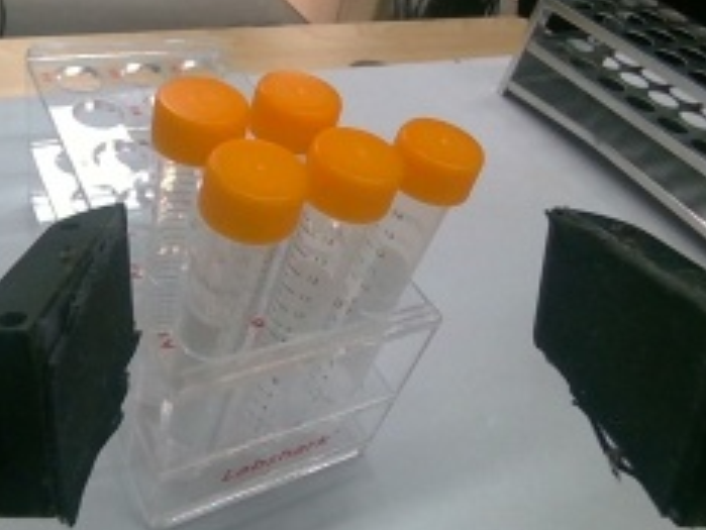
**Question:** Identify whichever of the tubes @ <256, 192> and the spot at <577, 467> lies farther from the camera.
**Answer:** spot at <577, 467>

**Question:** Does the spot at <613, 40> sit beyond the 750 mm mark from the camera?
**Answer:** No.

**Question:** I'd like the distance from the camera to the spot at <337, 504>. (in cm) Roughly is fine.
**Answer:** 21

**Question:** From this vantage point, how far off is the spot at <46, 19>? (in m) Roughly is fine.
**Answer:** 1.71

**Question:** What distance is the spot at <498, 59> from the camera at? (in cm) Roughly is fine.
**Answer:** 52

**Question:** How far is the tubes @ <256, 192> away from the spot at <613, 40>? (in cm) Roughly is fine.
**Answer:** 35

